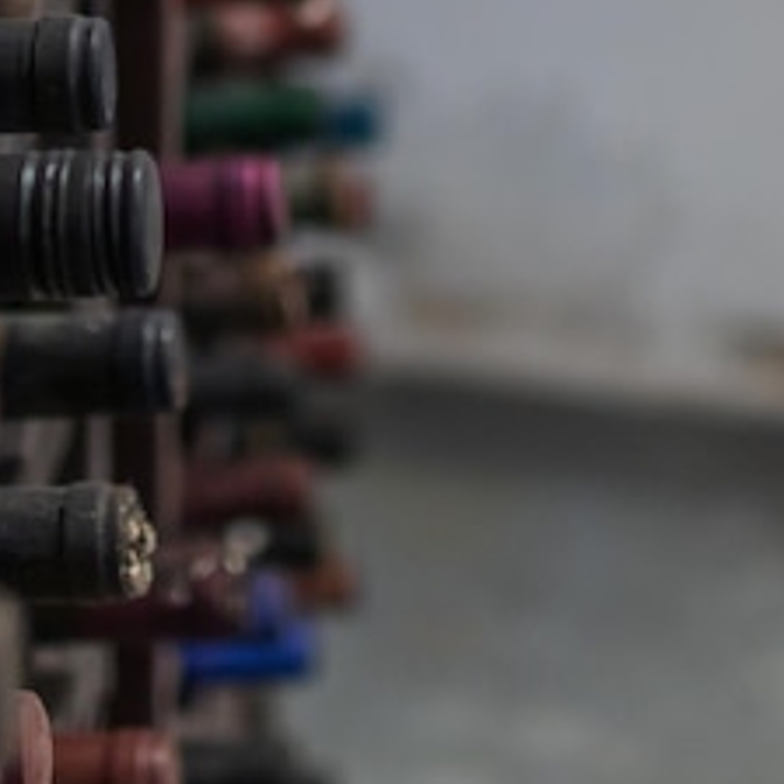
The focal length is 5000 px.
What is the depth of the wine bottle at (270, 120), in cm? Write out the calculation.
Edge pixels: (184, 118), (381, 110)
Real size ≈ 7.9 cm
Apparent size = √((381 − 184)² + (118 − 110)²) = 197 px
Depth = focal length × real size ÷ apparent size = 5000 × 7.9 ÷ 197 = 200.5 cm
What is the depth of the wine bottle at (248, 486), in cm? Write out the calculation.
Edge pixels: (183, 492), (314, 488)
Real size ≈ 5.4 cm
Apparent size = √((314 − 183)² + (492 − 488)²) = 131 px
Depth = focal length × real size ÷ apparent size = 5000 × 5.4 ÷ 131 = 206.1 cm
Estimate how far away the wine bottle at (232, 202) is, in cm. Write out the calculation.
Edge pixels: (164, 202), (288, 202)
Real size ≈ 3.7 cm
Apparent size = 288 − 164 = 124 px
Depth = focal length × real size ÷ apparent size = 5000 × 3.7 ÷ 124 = 149.2 cm
